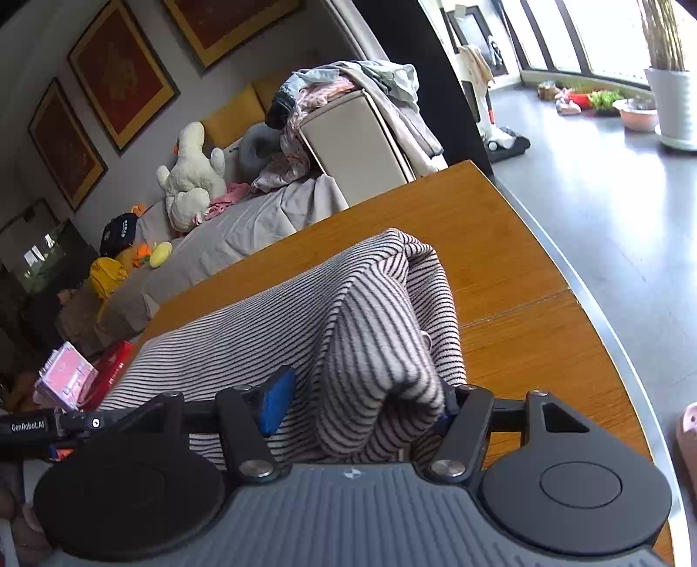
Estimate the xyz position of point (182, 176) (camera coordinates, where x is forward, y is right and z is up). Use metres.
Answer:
(1.495, -0.925, 0.648)

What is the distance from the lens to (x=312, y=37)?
1292 millimetres

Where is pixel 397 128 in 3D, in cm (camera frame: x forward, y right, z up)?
(94.7, 14.3, 54.6)

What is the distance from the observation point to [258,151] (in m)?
1.443

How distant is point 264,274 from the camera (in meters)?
0.391

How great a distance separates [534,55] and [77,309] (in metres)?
4.855

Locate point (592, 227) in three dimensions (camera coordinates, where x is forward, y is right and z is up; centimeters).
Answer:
(85.7, 81.0, 23.5)

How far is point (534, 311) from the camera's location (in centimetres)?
16.3

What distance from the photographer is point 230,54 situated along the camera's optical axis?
4.443ft

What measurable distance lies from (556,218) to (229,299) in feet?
3.634

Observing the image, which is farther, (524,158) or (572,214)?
(524,158)

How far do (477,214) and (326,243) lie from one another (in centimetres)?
17.7

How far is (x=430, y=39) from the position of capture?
3.380 feet

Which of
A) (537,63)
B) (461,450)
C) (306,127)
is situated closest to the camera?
(461,450)

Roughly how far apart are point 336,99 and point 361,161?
0.716ft

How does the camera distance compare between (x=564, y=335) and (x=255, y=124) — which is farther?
(x=255, y=124)

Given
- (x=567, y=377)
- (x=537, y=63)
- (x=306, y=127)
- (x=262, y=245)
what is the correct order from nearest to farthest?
(x=567, y=377) → (x=306, y=127) → (x=262, y=245) → (x=537, y=63)

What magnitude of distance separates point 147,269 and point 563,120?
9.128 ft

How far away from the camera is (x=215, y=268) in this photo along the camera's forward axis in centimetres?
121.7

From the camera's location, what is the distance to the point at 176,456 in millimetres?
54

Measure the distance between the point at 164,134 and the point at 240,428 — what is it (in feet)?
7.409

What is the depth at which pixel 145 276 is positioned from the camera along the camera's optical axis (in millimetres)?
1466

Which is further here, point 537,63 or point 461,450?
point 537,63
